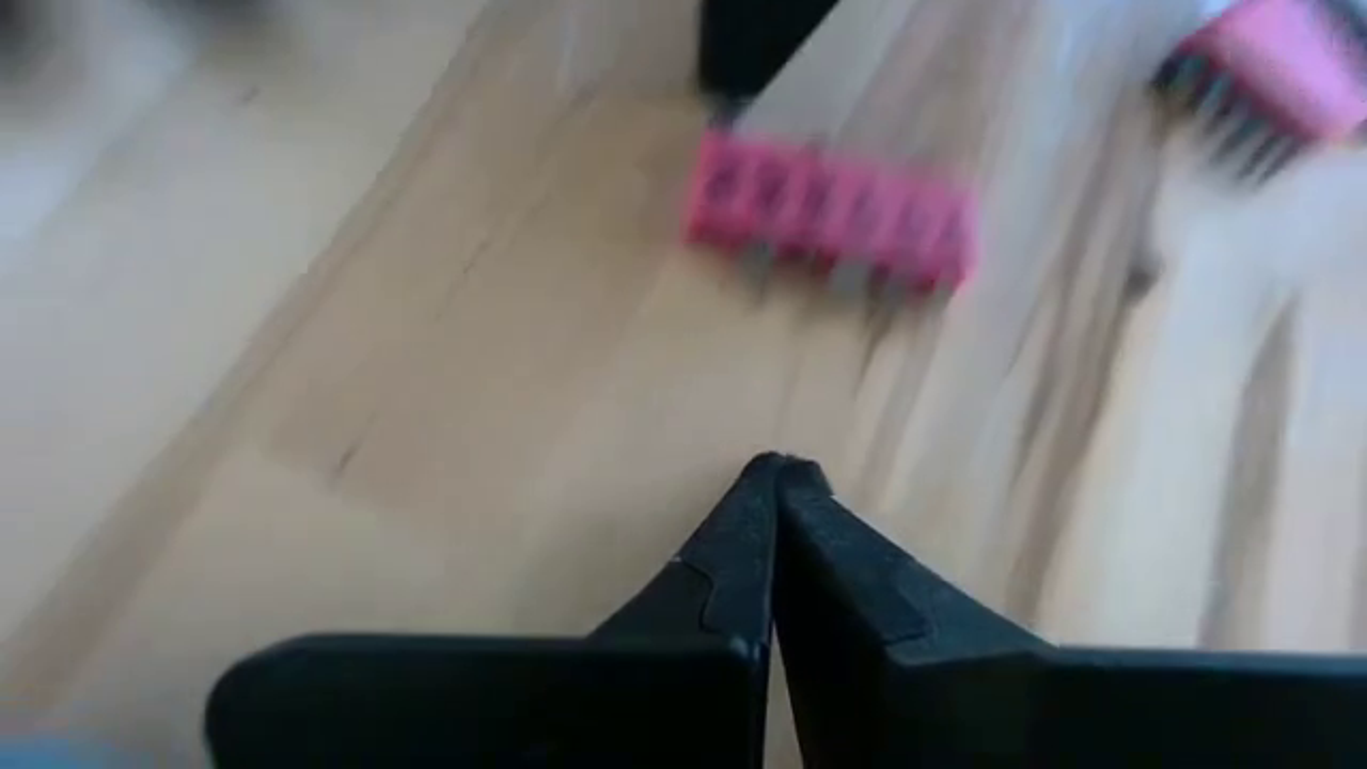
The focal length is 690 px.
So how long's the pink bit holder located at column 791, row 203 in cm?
4.8
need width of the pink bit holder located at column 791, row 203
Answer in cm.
1.9
